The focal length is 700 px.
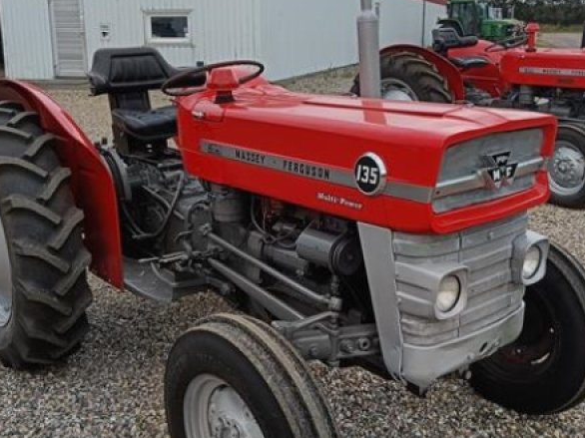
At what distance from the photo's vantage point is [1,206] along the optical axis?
8.93ft

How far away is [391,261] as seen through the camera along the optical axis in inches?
77.1

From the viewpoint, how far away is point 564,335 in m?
2.50

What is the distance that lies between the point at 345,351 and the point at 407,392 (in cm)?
79

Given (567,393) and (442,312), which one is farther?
(567,393)

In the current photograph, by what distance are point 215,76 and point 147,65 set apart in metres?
1.32

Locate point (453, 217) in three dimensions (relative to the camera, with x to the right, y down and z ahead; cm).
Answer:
(44, -1, 192)

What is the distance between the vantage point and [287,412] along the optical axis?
1.79 m

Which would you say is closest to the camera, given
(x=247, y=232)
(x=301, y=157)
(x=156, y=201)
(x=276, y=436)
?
(x=276, y=436)

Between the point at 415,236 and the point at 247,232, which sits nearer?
the point at 415,236

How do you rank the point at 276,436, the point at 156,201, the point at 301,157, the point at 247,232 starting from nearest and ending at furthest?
the point at 276,436 < the point at 301,157 < the point at 247,232 < the point at 156,201

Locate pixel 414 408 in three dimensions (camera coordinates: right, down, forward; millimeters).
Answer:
(476, 737, 2739)

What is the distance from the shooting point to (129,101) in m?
3.84

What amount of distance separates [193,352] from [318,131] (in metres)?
0.75

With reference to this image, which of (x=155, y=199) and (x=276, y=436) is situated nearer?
(x=276, y=436)

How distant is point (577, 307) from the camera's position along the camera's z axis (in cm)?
245

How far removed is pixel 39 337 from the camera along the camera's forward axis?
2.77 meters

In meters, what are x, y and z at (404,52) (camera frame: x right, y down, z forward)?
(1.14, -1.70, 7.11)

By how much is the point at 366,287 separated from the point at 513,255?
1.54 feet

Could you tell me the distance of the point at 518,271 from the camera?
2.16m

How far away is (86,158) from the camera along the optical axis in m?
2.87

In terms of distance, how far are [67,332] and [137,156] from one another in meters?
1.09

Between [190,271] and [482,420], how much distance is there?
51.3 inches
